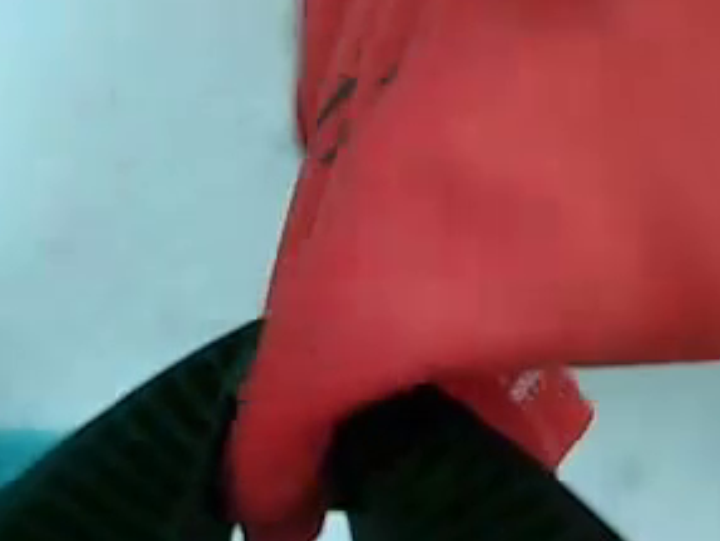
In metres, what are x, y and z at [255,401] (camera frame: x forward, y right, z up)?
(0.119, -0.011, -0.014)

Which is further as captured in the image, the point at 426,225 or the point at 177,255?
the point at 177,255

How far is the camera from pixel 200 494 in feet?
0.356

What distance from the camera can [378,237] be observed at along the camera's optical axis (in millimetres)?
118

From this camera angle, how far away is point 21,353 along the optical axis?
290mm

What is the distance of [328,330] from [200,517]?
0.022 metres

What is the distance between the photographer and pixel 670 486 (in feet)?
0.854

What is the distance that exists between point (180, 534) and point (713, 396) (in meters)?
0.181

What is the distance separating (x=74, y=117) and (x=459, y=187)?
0.181 metres

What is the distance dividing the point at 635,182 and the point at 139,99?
174mm

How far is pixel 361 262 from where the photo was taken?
0.117 m

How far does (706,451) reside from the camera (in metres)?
0.257

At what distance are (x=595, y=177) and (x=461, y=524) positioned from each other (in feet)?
0.140

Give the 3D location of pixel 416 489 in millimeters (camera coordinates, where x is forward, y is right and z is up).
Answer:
(108, 5, -20)

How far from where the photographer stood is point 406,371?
0.119 metres

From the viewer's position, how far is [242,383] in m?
0.124

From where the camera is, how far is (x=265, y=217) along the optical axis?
0.272 m

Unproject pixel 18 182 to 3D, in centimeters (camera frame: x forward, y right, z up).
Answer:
(28.4, -8.6, 2.2)

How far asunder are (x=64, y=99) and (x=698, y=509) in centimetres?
17.8
